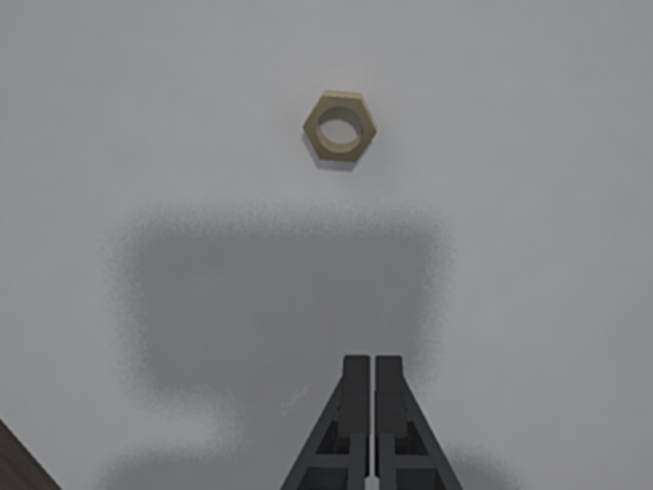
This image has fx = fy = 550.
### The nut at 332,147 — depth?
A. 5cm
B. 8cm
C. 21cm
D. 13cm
B.

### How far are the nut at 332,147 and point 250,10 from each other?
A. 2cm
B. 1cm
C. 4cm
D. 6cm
A.

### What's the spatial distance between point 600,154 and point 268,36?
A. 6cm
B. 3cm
A.

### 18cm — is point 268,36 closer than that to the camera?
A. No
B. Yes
B.

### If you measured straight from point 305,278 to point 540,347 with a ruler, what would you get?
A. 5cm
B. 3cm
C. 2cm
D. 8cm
A.

